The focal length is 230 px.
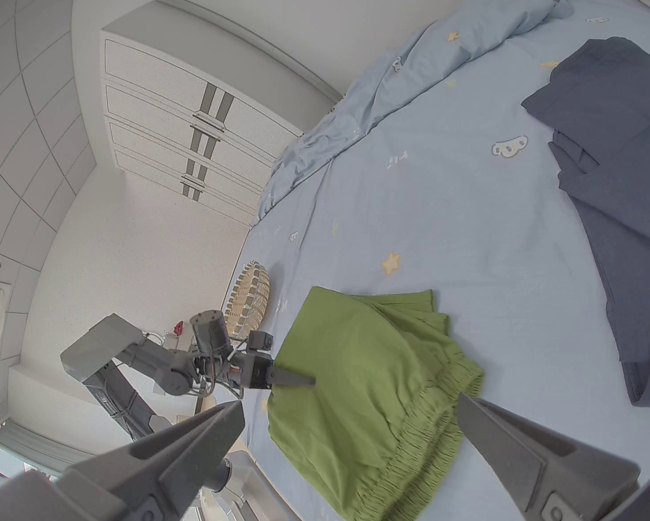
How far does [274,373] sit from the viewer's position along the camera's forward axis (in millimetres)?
304

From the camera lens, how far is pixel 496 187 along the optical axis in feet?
0.772

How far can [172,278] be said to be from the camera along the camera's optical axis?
2554 millimetres

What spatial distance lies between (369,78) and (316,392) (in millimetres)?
858

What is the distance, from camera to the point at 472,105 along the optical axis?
0.325 meters

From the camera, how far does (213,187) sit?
6.659ft

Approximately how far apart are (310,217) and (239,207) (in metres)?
1.828

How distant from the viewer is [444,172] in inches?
12.60

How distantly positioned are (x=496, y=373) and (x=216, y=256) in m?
2.859

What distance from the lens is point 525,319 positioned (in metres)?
0.158

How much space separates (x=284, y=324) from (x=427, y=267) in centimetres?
37.3

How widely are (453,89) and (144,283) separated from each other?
3306 mm

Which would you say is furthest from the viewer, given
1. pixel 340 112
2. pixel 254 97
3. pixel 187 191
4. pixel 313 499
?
pixel 187 191

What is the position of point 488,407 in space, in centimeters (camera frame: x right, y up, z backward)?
(5.8, -5.1, -5.9)

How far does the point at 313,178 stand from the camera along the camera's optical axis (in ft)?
2.740

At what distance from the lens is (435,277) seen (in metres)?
0.260

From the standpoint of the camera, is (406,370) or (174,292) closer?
(406,370)

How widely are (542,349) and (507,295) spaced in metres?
0.062

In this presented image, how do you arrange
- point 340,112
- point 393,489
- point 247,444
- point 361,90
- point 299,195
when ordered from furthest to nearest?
1. point 299,195
2. point 340,112
3. point 361,90
4. point 247,444
5. point 393,489

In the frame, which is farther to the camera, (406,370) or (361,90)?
(361,90)

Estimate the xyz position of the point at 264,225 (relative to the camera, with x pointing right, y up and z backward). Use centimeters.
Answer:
(-31.2, 18.5, -119.0)

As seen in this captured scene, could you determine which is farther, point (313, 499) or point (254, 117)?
point (254, 117)

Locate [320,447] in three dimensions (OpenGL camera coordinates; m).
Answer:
(-0.009, -0.211, -0.212)
